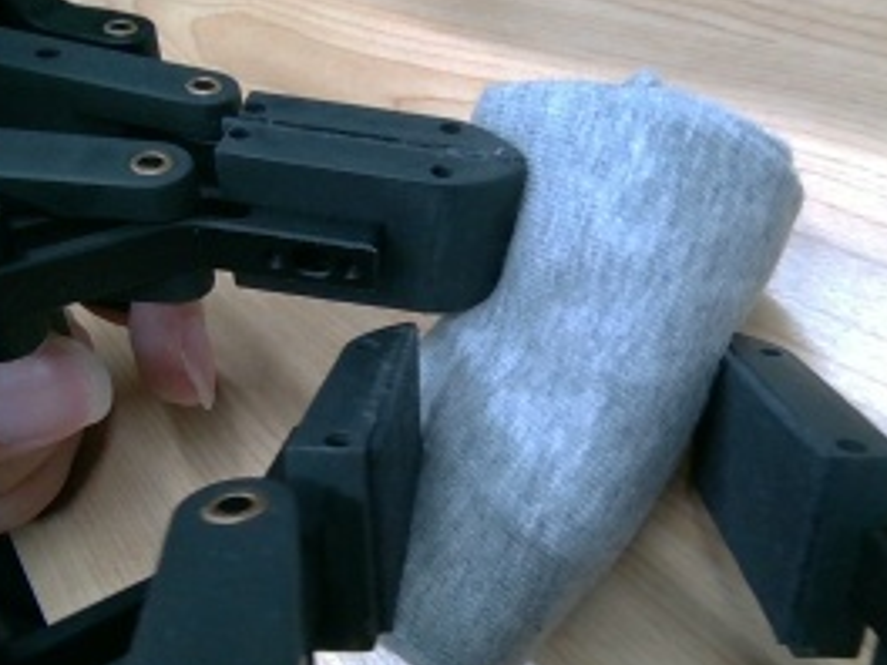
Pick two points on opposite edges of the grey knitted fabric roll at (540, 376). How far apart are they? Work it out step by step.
True size ~ 3.7 cm
Endpoints: (434, 332), (688, 439)
Size in the image = sqrt((688 - 434)**2 + (439 - 332)**2) = 276 px
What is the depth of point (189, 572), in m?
0.055
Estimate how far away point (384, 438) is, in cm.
7.2
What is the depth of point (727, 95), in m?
0.142
